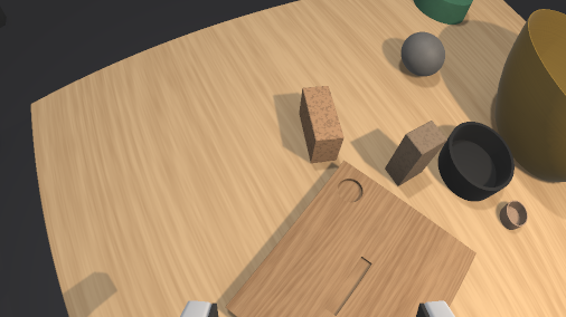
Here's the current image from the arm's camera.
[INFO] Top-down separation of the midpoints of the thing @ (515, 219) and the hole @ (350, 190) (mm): 225
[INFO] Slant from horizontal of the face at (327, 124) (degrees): 0
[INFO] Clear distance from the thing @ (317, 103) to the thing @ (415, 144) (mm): 61
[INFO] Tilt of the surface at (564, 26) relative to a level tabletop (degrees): 89
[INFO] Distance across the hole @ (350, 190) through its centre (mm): 29
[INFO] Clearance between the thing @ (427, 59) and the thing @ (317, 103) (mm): 144
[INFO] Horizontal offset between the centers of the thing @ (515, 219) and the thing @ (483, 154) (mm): 87
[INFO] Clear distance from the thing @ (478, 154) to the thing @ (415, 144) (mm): 23
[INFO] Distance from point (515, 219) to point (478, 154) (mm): 101
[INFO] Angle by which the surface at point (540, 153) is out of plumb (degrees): 14
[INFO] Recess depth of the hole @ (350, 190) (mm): 6
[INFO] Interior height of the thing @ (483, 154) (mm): 35
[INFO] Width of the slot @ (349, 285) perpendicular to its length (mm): 14
